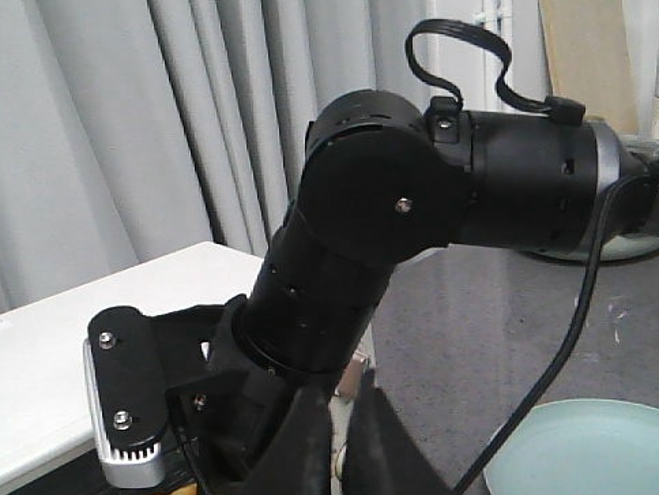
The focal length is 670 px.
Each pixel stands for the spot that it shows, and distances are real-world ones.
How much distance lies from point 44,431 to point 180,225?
455 mm

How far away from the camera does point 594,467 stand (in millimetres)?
548

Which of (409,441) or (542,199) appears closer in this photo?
(409,441)

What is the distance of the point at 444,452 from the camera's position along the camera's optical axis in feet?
1.961

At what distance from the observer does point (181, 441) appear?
285mm

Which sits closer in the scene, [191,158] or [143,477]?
[143,477]

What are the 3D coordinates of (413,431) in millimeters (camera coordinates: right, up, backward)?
(79, -172, -630)

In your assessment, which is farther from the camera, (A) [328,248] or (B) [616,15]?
(B) [616,15]

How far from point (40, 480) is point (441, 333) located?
1.615 ft

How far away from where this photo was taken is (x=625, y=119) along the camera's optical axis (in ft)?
4.266

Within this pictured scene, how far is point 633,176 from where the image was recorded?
9.68 inches

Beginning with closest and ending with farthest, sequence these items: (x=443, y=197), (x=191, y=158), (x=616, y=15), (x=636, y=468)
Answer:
(x=443, y=197) < (x=636, y=468) < (x=191, y=158) < (x=616, y=15)

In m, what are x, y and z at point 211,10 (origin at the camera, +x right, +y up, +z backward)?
(-0.129, 0.260, -0.742)

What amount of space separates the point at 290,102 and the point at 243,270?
1.312 feet

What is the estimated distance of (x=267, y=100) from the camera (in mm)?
839

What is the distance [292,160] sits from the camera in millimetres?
899

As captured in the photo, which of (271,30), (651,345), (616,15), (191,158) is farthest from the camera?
(616,15)

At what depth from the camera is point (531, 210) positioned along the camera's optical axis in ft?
0.809

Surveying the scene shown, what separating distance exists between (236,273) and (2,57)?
29.3 cm

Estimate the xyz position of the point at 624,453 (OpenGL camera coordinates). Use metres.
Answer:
(0.244, -0.170, -0.558)

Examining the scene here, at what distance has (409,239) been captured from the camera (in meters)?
0.248

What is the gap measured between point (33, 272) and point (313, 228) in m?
0.507

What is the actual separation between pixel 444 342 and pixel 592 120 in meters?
0.534
